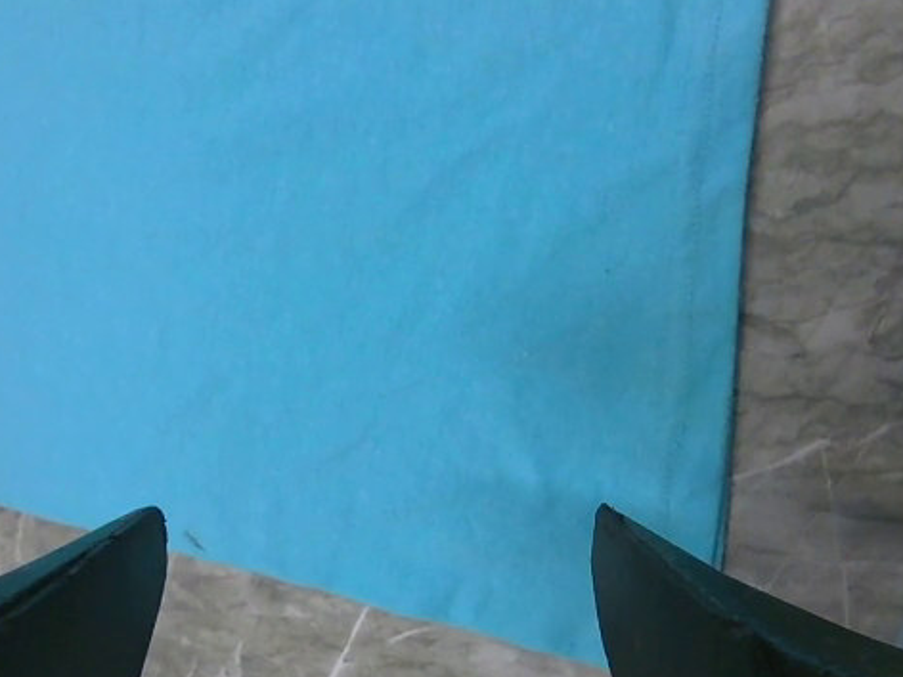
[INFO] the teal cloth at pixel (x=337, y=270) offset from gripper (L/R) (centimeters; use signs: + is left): +1.6
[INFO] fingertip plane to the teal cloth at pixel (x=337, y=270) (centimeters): 11.4
